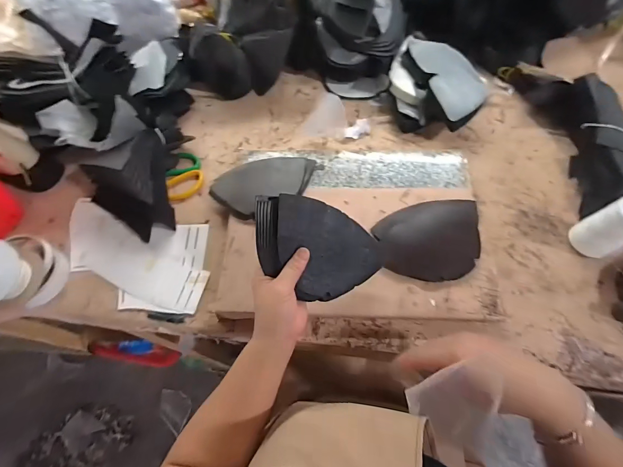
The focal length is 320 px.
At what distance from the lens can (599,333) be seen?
429 mm

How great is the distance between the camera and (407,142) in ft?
1.954

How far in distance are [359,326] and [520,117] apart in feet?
1.663

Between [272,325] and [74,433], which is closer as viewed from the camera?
[272,325]

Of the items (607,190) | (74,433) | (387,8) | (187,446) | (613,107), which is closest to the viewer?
(187,446)

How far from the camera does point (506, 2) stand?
615mm

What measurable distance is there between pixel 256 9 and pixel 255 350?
61.4cm

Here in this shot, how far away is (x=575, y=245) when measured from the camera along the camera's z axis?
47.9 centimetres

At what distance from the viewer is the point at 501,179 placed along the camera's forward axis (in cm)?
55.3

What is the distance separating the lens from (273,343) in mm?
357

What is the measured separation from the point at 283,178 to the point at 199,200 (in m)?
0.157

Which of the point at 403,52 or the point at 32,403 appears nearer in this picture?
the point at 403,52

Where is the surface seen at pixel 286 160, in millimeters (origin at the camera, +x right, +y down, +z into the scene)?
(-44, -130, 567)

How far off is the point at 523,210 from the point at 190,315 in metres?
0.556

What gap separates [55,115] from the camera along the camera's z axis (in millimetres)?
511

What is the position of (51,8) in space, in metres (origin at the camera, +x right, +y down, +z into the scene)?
(-0.514, -0.444, 0.627)

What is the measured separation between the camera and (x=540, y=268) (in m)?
0.478

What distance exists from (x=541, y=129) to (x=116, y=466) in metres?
1.461

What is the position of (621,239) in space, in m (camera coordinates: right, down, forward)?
(0.412, 0.007, 0.422)

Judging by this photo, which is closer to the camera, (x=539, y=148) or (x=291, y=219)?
(x=291, y=219)

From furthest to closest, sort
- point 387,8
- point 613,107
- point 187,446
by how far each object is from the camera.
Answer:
point 387,8
point 613,107
point 187,446

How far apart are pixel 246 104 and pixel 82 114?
11.49 inches

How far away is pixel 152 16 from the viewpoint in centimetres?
72.2
